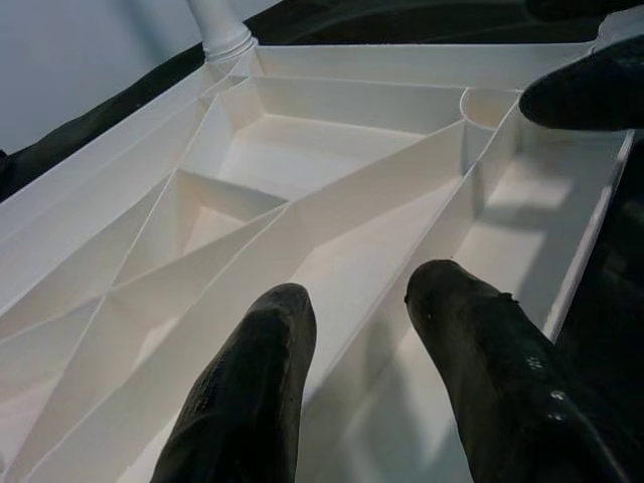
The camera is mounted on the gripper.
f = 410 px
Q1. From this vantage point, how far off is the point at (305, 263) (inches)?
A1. Maybe 7.5 inches.

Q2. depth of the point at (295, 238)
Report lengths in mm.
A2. Close to 192 millimetres.

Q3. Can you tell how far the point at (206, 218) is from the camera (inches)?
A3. The point at (206, 218) sits about 9.5 inches away.

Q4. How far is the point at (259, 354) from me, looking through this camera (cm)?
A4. Roughly 6.7 centimetres.

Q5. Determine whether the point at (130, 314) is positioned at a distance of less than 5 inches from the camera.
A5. no

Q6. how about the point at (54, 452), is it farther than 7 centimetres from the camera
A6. yes

